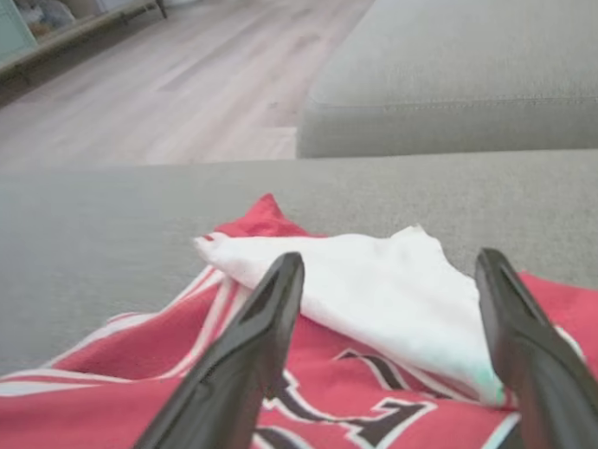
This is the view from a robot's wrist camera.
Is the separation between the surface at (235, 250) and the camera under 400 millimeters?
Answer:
Yep
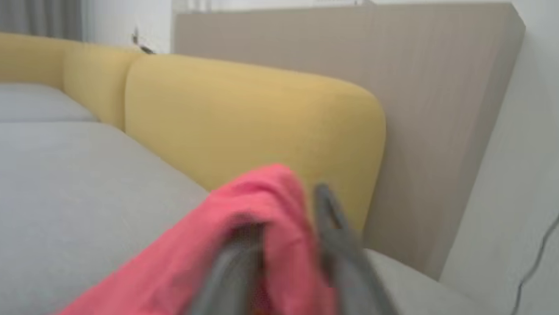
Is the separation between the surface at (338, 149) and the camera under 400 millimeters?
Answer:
Nope
